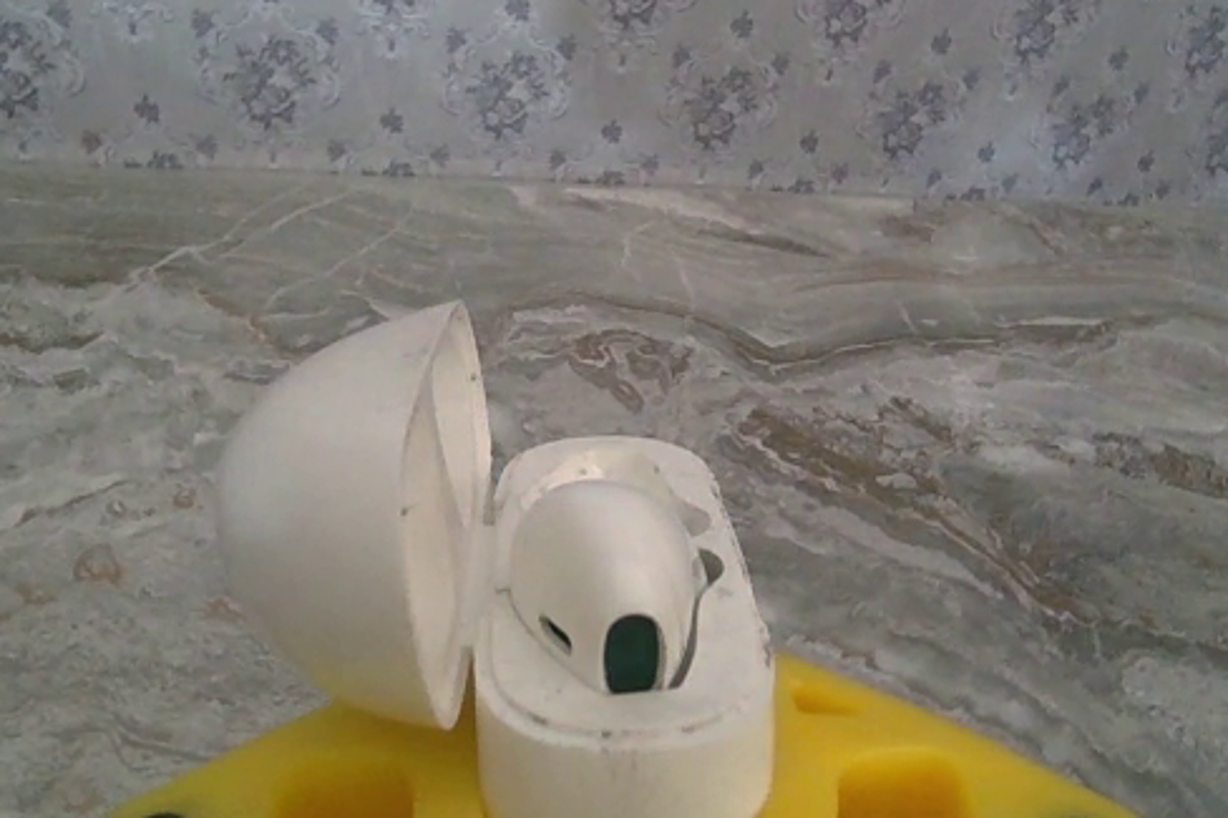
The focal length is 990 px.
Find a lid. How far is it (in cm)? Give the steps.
Pixel: (353, 481)
Edge pixels: (329, 694), (370, 328)
Size in pixels = √((370 - 329)² + (694 - 328)²) = 368 px
True size ≈ 2.5 cm
Depth = focal length · true size / size in pixels = 990 · 2.5 / 368 = 6.7 cm
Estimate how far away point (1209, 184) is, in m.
0.61
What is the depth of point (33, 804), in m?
0.25
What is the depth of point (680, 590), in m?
0.07
